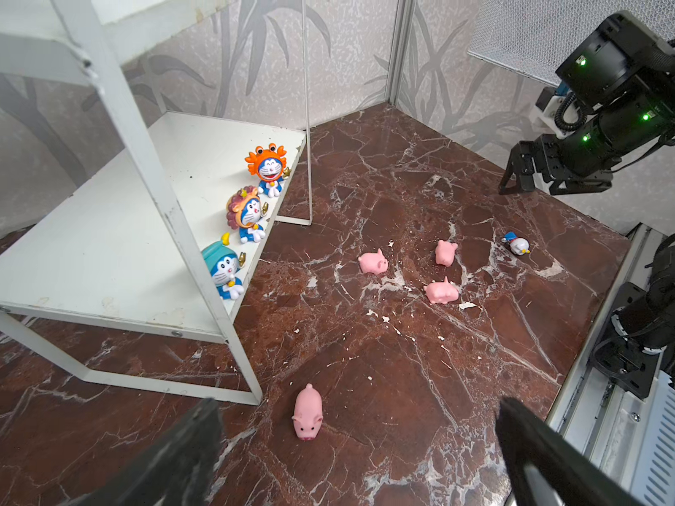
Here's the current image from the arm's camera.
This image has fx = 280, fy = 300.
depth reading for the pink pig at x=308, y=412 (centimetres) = 31
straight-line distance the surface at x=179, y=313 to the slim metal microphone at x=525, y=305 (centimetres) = Not found.
